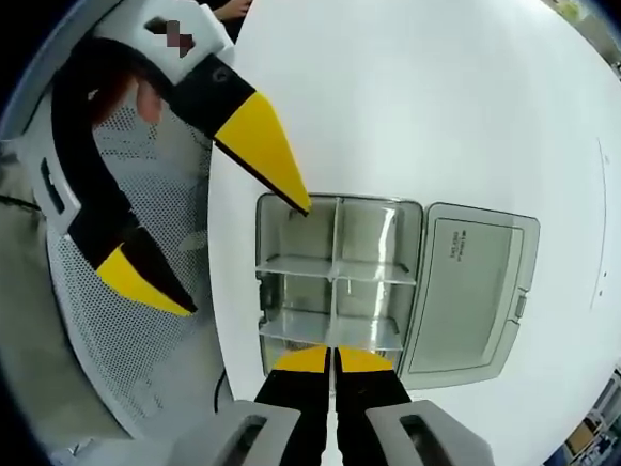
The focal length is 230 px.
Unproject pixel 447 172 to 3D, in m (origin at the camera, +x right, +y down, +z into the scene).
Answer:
(0.122, -0.057, 0.172)

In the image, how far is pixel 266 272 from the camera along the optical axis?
0.517ft

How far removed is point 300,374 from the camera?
75mm

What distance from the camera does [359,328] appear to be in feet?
0.594

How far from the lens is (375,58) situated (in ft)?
0.569

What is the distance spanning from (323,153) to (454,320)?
0.619ft

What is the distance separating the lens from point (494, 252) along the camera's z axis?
0.144 meters

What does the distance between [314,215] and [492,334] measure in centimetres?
21.0

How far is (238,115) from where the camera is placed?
0.062 meters

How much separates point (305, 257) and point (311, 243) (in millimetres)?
14

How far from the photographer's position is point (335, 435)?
217mm

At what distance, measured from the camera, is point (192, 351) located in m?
0.247

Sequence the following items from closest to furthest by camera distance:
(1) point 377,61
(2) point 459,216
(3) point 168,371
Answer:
1. (2) point 459,216
2. (1) point 377,61
3. (3) point 168,371

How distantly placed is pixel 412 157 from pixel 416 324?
14.2cm

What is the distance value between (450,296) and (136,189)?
317 mm

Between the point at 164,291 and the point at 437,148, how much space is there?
0.224m

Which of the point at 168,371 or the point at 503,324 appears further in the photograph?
the point at 168,371

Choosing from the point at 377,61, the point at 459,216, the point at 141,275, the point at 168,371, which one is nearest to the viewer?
the point at 141,275

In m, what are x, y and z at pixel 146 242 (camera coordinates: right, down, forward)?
(-0.073, 0.003, 0.081)

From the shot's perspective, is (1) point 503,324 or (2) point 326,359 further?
(1) point 503,324

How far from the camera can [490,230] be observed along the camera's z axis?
141 millimetres

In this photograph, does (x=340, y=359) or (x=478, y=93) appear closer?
(x=340, y=359)

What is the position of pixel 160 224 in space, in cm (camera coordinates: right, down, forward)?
(-16.7, -1.1, 21.3)
